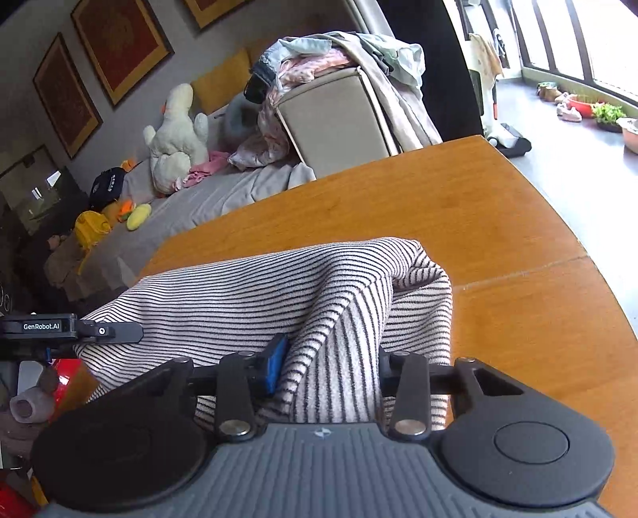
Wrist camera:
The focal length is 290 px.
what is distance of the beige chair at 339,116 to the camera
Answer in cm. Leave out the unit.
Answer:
67.0
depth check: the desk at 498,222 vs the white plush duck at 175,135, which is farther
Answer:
white plush duck
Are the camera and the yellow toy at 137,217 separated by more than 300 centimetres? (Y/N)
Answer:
N
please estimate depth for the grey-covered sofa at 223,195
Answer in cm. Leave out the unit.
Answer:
93.2
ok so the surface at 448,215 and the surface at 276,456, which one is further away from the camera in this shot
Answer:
surface at 448,215
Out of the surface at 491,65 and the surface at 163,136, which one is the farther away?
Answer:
surface at 163,136
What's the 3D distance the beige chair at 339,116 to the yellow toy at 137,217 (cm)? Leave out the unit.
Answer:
121.7
